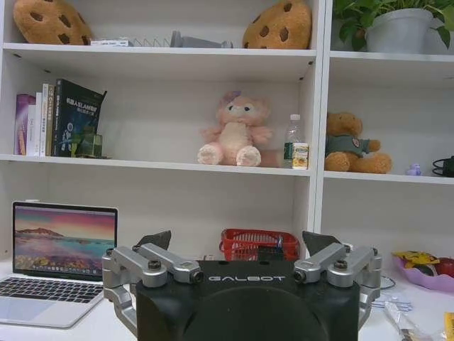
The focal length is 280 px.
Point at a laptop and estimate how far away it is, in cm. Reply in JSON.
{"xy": [60, 253], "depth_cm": 75.3}
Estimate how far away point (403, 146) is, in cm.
101.2
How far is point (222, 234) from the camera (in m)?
0.951
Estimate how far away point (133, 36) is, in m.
1.054
